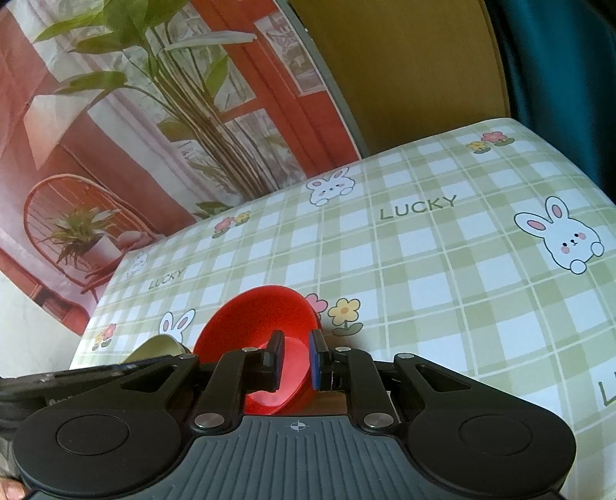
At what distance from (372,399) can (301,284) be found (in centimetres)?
25.6

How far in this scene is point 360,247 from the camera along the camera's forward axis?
31.1cm

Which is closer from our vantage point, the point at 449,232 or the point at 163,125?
the point at 449,232

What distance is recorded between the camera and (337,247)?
0.33m

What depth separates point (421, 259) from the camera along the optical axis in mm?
260

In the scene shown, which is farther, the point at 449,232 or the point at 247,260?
the point at 247,260

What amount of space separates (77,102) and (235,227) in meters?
0.43

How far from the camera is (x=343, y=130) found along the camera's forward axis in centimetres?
44.4

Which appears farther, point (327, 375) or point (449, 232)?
point (449, 232)

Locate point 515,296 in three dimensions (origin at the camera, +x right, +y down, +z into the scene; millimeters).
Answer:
(179, 22, 184)

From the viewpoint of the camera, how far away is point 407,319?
0.23m

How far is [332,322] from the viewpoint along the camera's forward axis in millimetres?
268

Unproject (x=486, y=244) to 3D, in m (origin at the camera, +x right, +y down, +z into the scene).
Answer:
(0.182, -0.024, 0.229)

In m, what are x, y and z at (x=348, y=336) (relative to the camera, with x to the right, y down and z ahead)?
(0.048, 0.059, 0.249)

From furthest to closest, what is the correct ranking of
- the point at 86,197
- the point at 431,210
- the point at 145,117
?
the point at 86,197
the point at 145,117
the point at 431,210

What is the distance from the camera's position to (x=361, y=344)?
0.777 feet

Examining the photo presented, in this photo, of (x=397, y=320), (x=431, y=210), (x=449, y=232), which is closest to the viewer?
(x=397, y=320)

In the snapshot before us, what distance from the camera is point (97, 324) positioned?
53.3 centimetres

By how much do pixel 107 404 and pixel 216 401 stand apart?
28 millimetres

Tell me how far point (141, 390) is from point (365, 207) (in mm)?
333

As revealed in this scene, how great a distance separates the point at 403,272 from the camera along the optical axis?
0.26 m

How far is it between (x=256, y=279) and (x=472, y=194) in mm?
282

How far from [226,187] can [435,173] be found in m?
0.41
